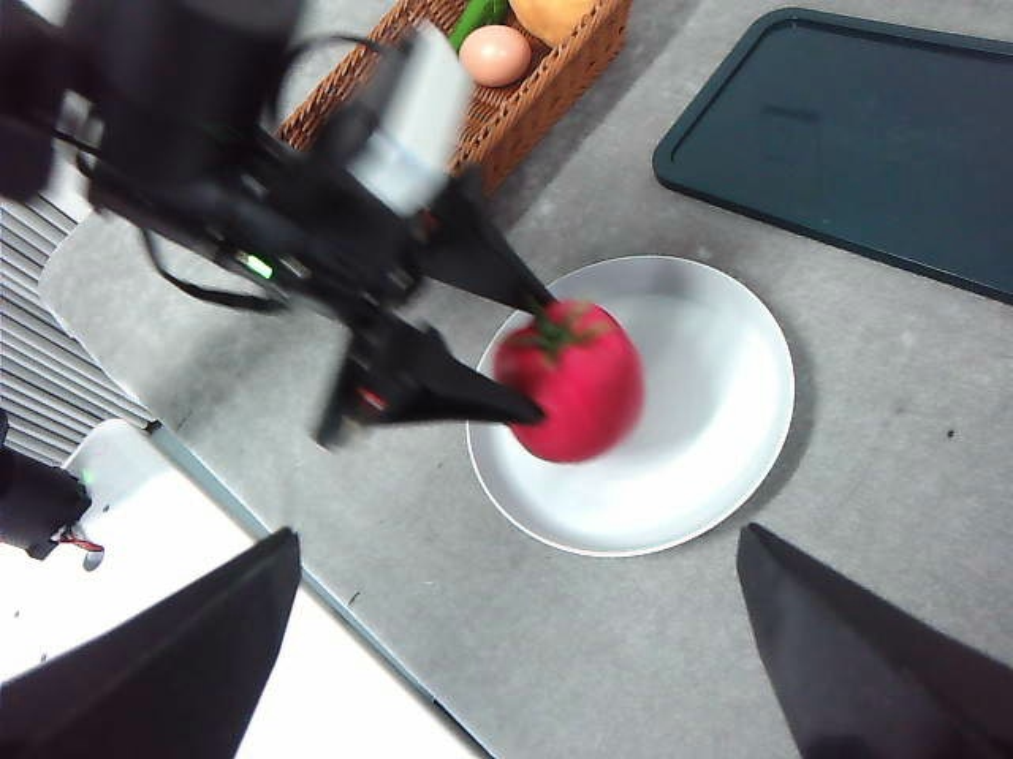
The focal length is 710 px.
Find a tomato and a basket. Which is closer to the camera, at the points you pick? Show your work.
Tomato: at (570, 381), depth ≈ 31.6 cm
Basket: at (529, 95), depth ≈ 47.8 cm
Depths: 31.6 < 47.8
Closer: tomato
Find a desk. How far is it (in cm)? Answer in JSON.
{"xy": [887, 522], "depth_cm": 33.6}
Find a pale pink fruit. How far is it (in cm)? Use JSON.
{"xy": [496, 56], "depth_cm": 54.0}
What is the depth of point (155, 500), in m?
0.521
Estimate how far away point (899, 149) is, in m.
0.422
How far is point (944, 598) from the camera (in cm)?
31.4
